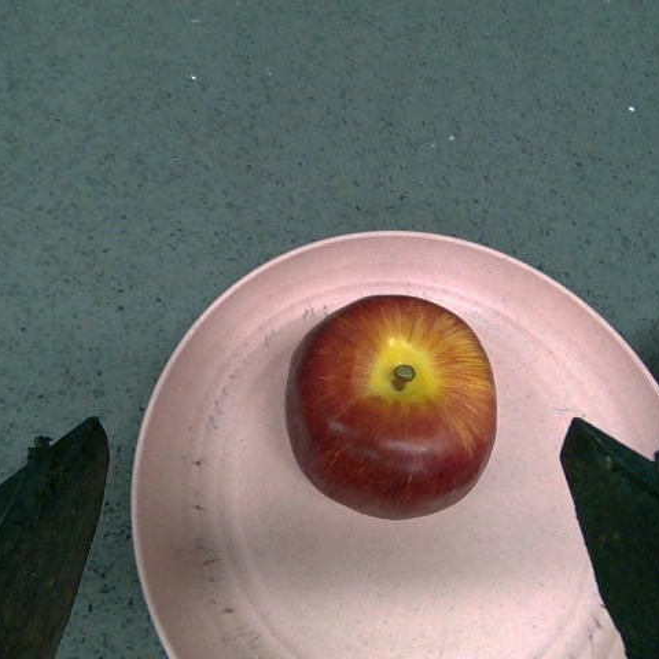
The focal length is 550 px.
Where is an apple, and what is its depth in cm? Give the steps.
Position in the image: (391, 391)
Edge pixels: (391, 295), (391, 518)
Size in pixels = 518 - 295 = 223 px
True size ≈ 7.5 cm
Distance = focal length · true size / size in pixels = 550 · 7.5 / 223 = 18.5 cm
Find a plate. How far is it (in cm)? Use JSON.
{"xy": [260, 569], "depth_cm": 21.7}
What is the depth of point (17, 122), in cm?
31.4
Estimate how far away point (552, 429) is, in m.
0.245
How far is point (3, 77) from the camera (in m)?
0.328
